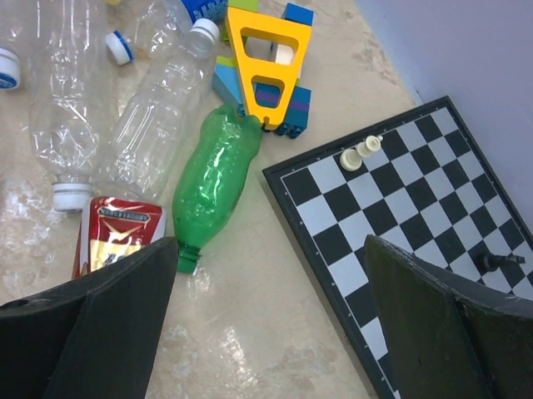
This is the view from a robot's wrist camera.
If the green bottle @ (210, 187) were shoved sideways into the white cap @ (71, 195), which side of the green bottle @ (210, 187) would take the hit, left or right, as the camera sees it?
left
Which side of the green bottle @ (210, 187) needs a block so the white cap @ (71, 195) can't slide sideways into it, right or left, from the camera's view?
left
